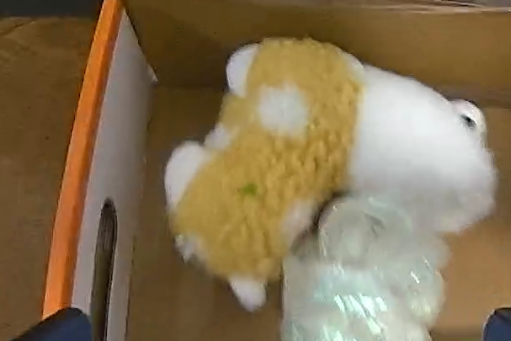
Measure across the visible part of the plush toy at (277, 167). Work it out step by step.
Real size ≈ 12.2 cm
Opposite edges: (168, 209), (449, 101)
Size in pixels = √((449 - 168)² + (209 - 101)²) = 301 px
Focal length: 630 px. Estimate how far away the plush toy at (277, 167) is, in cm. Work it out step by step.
Depth = focal length · real size / size in pixels = 630 · 12.2 / 301 = 25.5 cm
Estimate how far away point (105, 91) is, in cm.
23.0
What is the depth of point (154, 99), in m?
0.300
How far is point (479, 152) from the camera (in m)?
0.250
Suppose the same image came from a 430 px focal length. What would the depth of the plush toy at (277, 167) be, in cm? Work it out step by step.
Depth = focal length · real size / size in pixels = 430 · 12.2 / 301 = 17.4 cm
